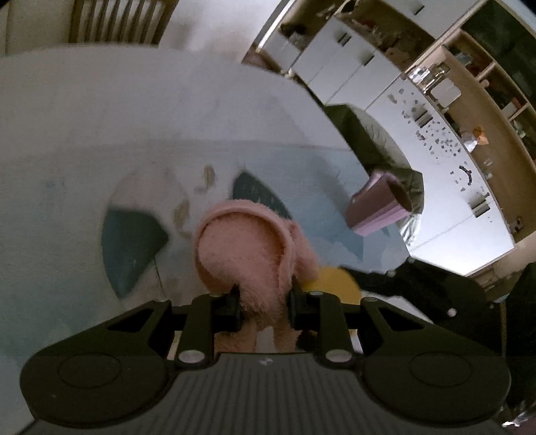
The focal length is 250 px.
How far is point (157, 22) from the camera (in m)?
0.739
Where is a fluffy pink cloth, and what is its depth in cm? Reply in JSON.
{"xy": [246, 247], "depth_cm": 12.4}
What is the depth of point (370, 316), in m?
0.080
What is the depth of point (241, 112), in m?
0.411
